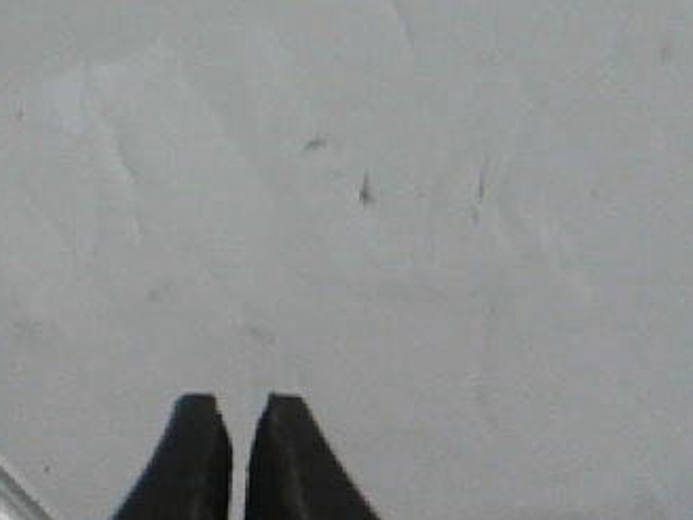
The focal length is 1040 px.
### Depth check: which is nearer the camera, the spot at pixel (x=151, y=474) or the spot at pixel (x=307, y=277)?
spot at pixel (x=151, y=474)

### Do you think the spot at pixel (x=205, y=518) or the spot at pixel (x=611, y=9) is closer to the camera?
spot at pixel (x=205, y=518)

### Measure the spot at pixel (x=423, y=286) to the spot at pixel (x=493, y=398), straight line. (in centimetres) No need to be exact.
4

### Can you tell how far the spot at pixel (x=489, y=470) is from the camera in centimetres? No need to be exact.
29

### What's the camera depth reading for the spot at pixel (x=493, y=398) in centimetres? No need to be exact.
28

